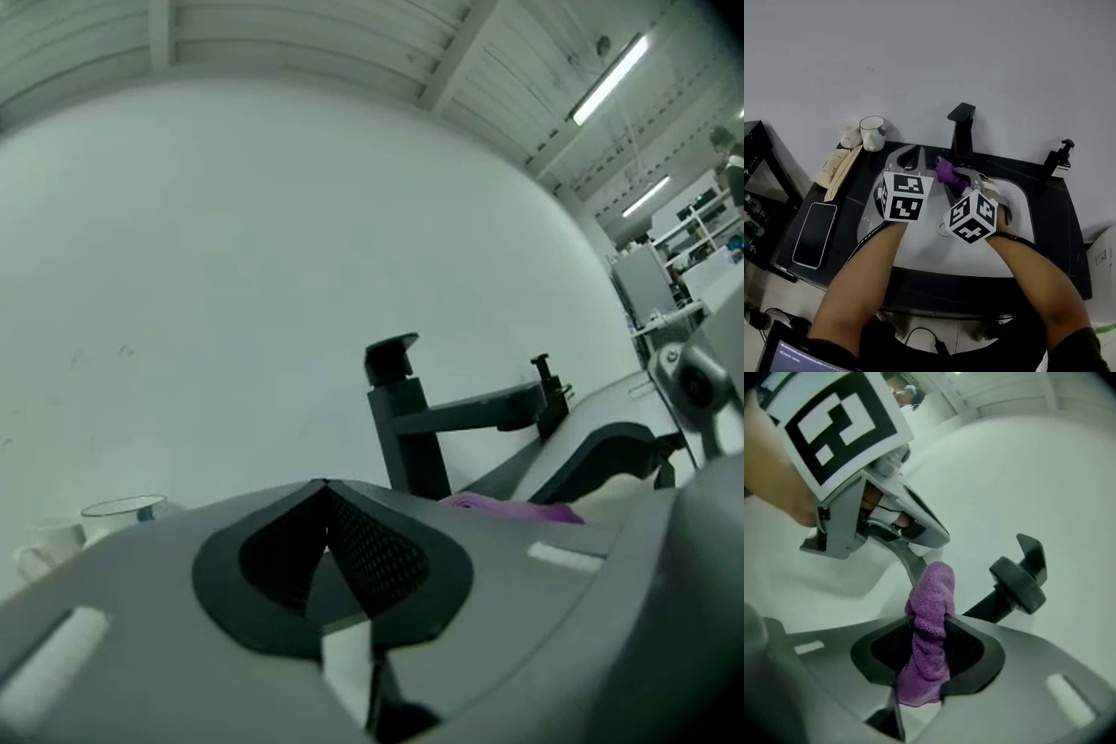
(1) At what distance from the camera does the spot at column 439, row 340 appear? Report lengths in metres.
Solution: It's about 0.344 meters away.
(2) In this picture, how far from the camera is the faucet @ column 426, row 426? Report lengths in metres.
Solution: The faucet @ column 426, row 426 sits about 0.165 meters away.
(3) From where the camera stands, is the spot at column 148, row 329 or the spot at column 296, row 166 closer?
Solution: The closer one is the spot at column 148, row 329.
